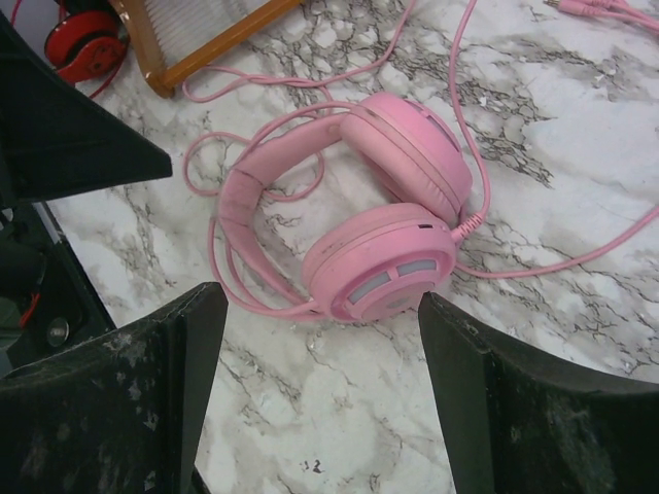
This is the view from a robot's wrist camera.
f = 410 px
### A gripper heading camera-right to come level with the ear cup at column 410, row 149 halts here. Which error is this, overshot or stopped short?
stopped short

### If I crop the image to keep only what lies right of the gripper, will the ear cup at column 410, row 149 still be in the crop?
yes

